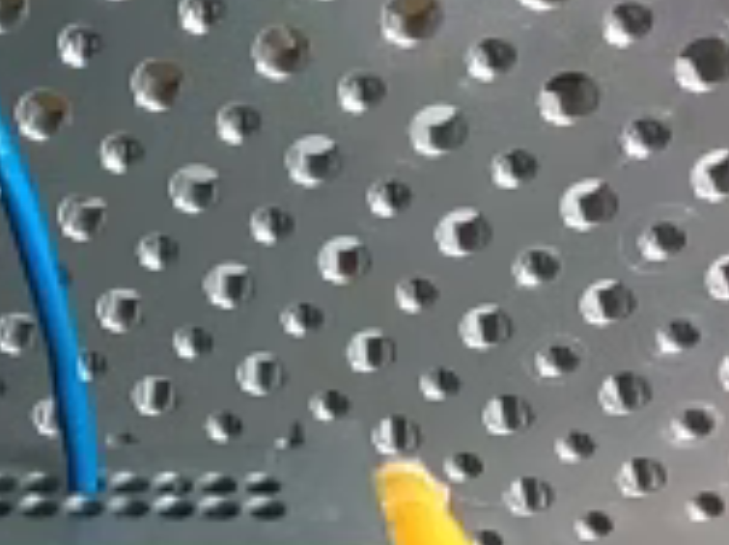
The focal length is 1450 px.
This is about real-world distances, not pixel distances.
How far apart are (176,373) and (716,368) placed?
94 mm

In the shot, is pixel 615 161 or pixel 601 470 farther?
pixel 601 470

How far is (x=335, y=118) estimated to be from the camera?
9.24 inches

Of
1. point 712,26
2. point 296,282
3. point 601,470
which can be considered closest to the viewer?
point 712,26

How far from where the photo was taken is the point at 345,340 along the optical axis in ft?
0.849

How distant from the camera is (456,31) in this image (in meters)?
0.228

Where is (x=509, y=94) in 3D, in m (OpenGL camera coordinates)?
(0.022, 0.028, -0.234)

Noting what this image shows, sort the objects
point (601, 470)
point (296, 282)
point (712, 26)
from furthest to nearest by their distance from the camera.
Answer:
point (601, 470), point (296, 282), point (712, 26)

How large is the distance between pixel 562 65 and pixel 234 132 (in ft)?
0.170

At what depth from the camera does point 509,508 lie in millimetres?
282

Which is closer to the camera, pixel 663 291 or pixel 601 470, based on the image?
pixel 663 291

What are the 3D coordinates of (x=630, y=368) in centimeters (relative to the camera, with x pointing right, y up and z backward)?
(4.5, -1.7, -26.5)

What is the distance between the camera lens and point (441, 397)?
0.267 m

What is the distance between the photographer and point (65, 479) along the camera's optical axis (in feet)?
0.419

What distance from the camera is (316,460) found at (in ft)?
0.444

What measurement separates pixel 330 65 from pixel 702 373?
0.088 meters

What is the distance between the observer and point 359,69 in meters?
0.230

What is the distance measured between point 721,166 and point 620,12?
3.3cm

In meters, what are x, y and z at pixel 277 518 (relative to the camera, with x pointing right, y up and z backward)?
(-0.007, -0.021, -0.126)

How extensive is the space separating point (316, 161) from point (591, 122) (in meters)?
0.043

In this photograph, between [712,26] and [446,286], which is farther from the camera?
[446,286]

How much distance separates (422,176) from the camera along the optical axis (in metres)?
0.241

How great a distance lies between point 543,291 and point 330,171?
0.140ft
